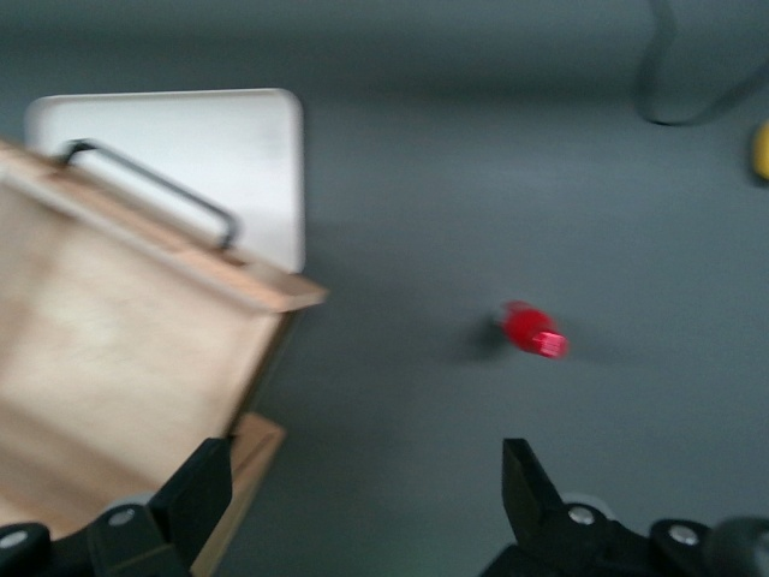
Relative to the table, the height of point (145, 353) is 23.4 centimetres.
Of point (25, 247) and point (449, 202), point (449, 202) is lower.
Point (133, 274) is 23.5 centimetres above the table.
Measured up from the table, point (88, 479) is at 24.5 centimetres.
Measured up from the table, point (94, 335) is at 23.3 centimetres.
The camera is 65.4 centimetres above the table.
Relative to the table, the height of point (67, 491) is 25.8 centimetres.
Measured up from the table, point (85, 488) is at 25.0 centimetres.
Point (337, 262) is 0.0 centimetres above the table.
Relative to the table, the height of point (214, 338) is 23.7 centimetres.
